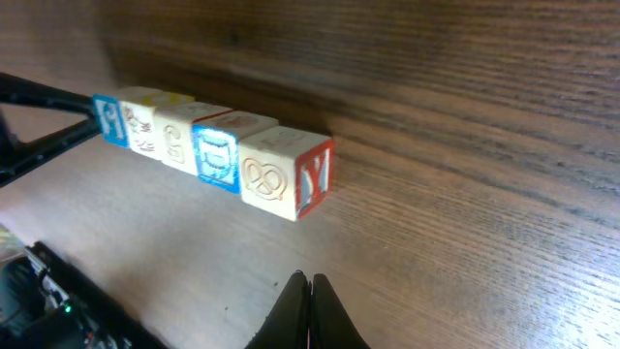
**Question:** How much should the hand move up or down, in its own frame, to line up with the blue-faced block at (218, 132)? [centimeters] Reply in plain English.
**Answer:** The up/down offset of the blue-faced block at (218, 132) from the tool axis, in the gripper's own frame, is 3 cm up.

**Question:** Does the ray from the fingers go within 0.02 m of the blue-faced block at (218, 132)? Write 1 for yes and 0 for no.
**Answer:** 0

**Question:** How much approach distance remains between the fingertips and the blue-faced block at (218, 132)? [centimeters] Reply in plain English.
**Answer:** The approach depth from the fingertips to the blue-faced block at (218, 132) is about 6 cm.

